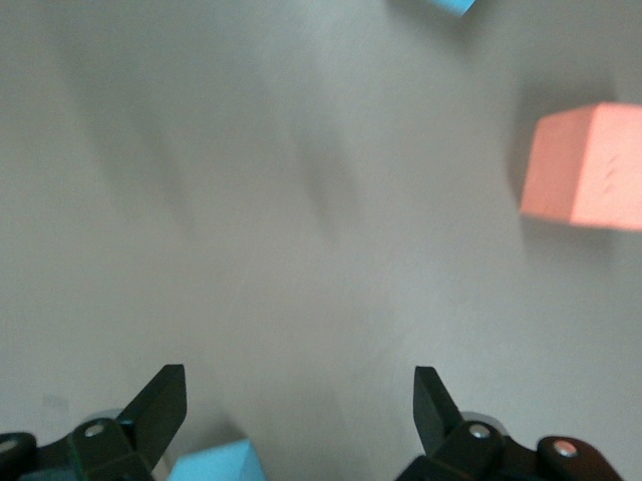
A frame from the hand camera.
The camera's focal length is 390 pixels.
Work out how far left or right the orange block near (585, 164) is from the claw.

right by 14.9cm

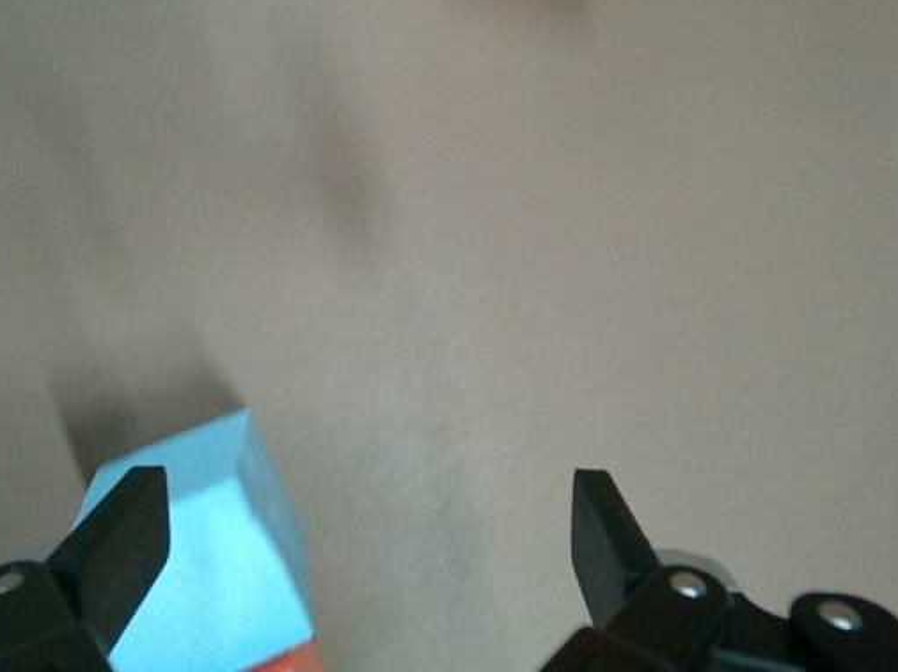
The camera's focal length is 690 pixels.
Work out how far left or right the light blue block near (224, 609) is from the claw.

left by 4.6cm

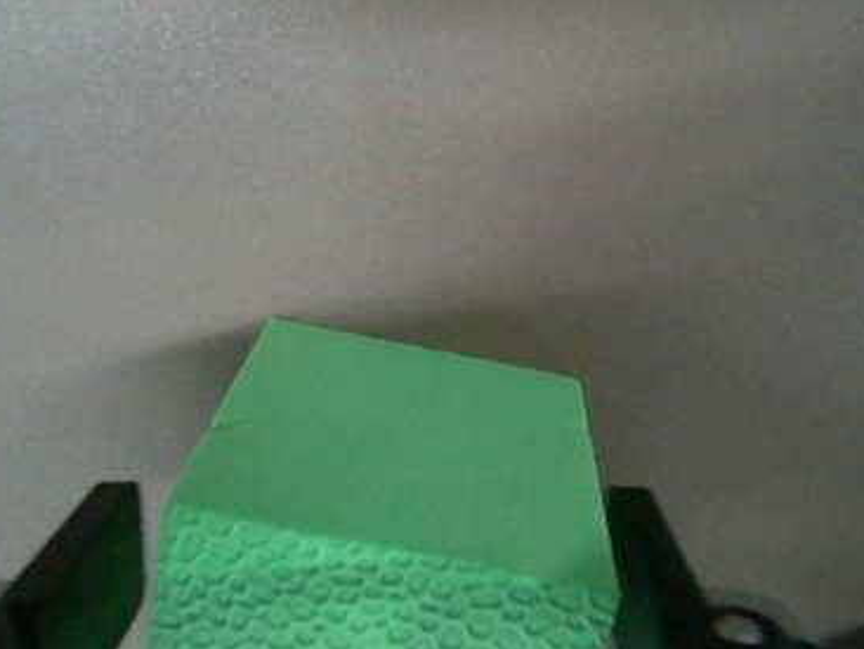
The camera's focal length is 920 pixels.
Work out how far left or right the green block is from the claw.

right by 0.5cm

